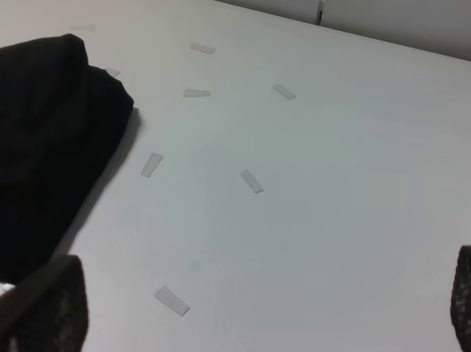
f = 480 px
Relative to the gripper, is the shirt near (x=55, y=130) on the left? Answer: yes
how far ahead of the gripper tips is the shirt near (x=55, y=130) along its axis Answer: 0.294 m
